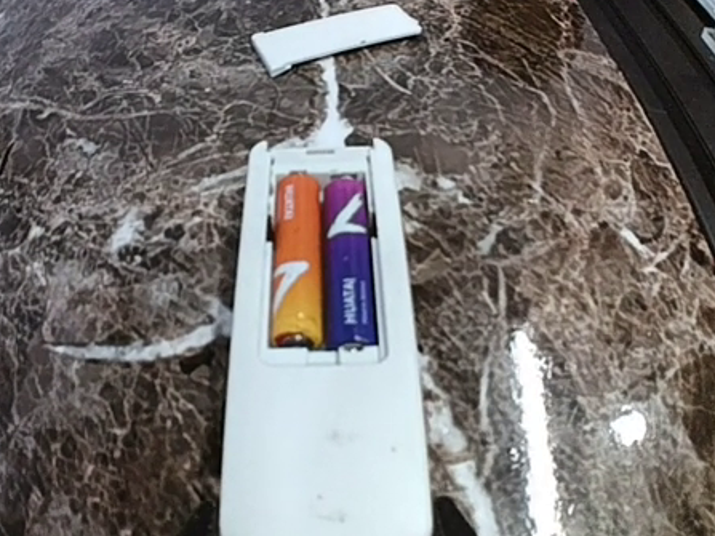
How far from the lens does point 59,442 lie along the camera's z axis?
10.9 centimetres

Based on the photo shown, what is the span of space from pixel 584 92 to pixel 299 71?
0.103 metres

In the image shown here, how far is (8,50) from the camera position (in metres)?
0.207

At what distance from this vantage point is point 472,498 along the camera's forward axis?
4.11 inches

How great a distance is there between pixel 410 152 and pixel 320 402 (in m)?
0.090

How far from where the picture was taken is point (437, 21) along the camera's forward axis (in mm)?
205

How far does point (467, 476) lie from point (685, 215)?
4.08 inches

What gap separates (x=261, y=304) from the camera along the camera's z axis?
0.351 feet

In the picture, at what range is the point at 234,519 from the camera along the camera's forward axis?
0.268 feet

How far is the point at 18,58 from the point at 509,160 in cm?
21.2

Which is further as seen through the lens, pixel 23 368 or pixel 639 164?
pixel 639 164

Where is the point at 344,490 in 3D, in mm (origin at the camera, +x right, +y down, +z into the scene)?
(-2, 36, 85)

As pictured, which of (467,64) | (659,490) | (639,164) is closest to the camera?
(659,490)

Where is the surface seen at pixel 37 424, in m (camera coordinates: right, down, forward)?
(-0.074, 0.038, 0.111)

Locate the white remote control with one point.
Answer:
[325,456]

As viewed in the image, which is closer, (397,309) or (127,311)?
(397,309)

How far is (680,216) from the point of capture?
146 mm

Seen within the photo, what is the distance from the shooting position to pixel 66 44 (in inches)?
8.09
